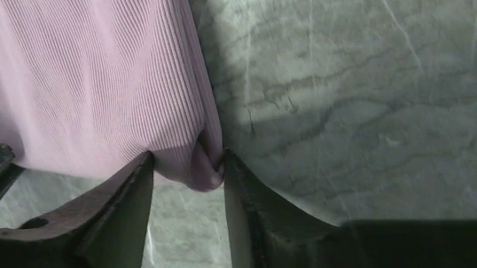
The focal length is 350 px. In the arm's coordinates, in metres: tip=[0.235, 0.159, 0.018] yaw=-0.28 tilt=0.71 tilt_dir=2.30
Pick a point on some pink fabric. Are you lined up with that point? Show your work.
Pink fabric: pixel (62, 0)
Spot straight below the gripper: (187, 161)
Offset right in the image ≈ -0.066 m
Offset up in the image ≈ 0.060 m
Image right, in the arm's axes = (cos(yaw), sin(yaw)) = (cos(-0.28), sin(-0.28)) = (0.961, -0.276)
Image up, in the arm's axes = (-sin(yaw), cos(yaw)) = (0.276, 0.961)
Move = offset right · image right + offset up · image up = -0.066 · (0.961, -0.276) + 0.060 · (0.276, 0.961) = (-0.047, 0.076) m
New position = tip + move = (0.235, 0.159) + (-0.047, 0.076) = (0.188, 0.235) m
Distance to move = √((-0.047)² + 0.076²) = 0.089 m
Lined up (within 0.02 m)? 0.089 ≥ 0.02, so no
